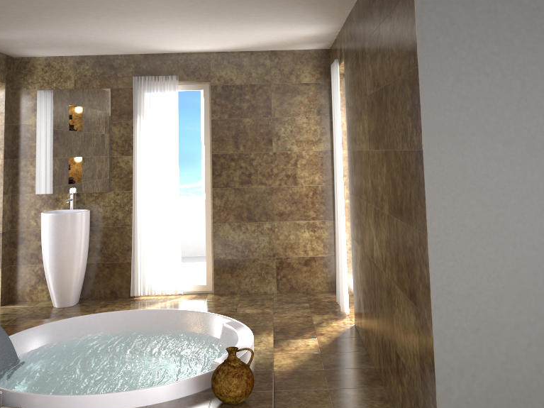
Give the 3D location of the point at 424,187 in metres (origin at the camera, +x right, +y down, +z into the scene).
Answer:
(0.64, -0.07, 2.61)

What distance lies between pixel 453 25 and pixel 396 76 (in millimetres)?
523

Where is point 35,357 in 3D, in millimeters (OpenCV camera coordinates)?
(-1611, 1016, 4488)

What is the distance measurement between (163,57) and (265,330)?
3.07m

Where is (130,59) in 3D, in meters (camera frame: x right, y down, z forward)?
(-1.50, -1.51, 6.32)

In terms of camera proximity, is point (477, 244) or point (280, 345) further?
point (280, 345)

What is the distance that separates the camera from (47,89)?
6352 mm

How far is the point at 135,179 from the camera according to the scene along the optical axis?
639cm

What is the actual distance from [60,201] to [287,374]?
3345 millimetres

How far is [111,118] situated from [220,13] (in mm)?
2337

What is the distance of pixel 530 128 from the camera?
259 centimetres

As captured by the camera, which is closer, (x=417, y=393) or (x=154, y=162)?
(x=417, y=393)

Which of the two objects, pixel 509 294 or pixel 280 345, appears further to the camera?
pixel 280 345

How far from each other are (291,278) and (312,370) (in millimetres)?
2221

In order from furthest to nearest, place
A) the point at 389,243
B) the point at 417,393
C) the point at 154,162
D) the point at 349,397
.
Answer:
1. the point at 154,162
2. the point at 349,397
3. the point at 389,243
4. the point at 417,393

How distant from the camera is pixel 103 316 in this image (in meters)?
5.09

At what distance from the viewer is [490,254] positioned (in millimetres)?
2632

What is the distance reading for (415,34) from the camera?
2.56 meters

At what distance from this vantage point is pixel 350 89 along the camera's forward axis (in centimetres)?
484

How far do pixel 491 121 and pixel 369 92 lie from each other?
1.37 metres

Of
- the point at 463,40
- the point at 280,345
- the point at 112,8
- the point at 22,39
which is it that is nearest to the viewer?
the point at 463,40

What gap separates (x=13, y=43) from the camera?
18.2ft

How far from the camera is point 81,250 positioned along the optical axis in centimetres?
617
